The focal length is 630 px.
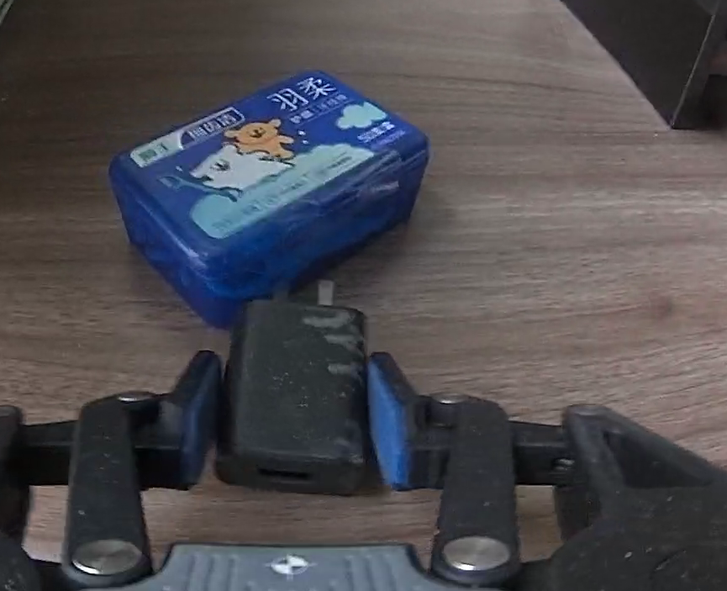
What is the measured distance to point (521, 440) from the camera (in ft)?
0.33

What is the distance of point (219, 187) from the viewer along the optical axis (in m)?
0.17

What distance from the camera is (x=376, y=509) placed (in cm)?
15.2

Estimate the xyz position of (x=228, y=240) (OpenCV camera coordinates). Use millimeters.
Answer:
(-35, -14, 161)

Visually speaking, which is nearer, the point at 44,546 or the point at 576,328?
the point at 44,546

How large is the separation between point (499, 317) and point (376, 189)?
5.6 cm

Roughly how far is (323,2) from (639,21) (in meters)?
0.18

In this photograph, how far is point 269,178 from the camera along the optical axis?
0.584ft

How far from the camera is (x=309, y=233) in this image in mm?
177

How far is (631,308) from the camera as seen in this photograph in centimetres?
20.6

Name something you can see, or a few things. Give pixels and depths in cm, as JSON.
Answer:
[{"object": "black charger", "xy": [294, 404], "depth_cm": 14.0}, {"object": "blue plastic box", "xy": [269, 194], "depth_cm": 17.4}, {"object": "black riser", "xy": [674, 22], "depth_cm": 26.2}, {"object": "wooden table", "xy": [549, 258], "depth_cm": 21.7}]

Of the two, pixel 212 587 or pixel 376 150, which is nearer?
pixel 212 587

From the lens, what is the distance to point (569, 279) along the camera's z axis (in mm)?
212

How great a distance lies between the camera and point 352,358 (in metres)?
0.15

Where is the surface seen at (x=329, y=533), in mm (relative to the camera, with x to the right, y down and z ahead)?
(-7, 59, 147)

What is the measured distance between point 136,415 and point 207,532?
0.179 ft

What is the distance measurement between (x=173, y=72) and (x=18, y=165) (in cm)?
8.8

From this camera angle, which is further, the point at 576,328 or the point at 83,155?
the point at 83,155
